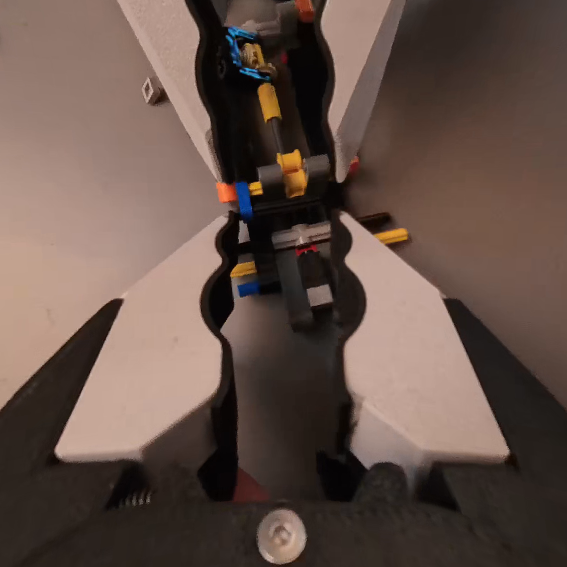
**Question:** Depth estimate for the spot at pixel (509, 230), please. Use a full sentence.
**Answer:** Seen from the camera, the spot at pixel (509, 230) lies at a depth of 16.0 centimeters.

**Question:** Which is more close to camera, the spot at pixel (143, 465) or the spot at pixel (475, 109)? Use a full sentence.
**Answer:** Looking at the spot at pixel (143, 465) and the spot at pixel (475, 109), what sits nearer the lens is the spot at pixel (143, 465).

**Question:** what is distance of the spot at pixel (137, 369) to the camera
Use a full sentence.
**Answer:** The spot at pixel (137, 369) appears at a camera distance of 7.7 centimeters.

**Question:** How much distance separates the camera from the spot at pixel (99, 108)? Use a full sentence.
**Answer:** The image puts the spot at pixel (99, 108) at a depth of 17.5 centimeters.

